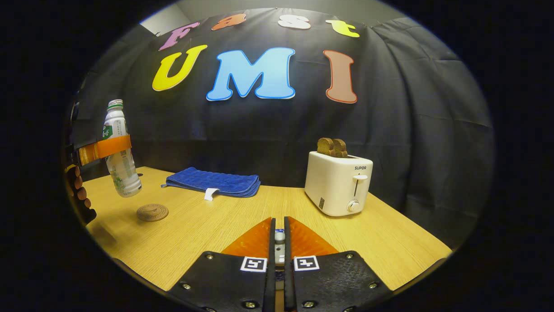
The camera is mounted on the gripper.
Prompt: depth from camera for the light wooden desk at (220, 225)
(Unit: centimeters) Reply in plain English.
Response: The z-distance from the camera to the light wooden desk at (220, 225) is 25.5 centimeters.

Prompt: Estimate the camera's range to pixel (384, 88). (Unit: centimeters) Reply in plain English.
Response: In camera coordinates, pixel (384, 88) has a depth of 44.9 centimeters.

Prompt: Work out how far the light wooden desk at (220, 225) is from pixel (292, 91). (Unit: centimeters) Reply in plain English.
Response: A straight line from the light wooden desk at (220, 225) to pixel (292, 91) would be 53.5 centimeters long.

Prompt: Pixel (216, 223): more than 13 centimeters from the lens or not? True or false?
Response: true

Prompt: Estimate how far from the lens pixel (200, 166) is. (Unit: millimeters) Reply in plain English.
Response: The camera sees pixel (200, 166) at a depth of 558 millimeters.

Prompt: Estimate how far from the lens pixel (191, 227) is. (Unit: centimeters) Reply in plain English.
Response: The camera sees pixel (191, 227) at a depth of 22.7 centimeters.

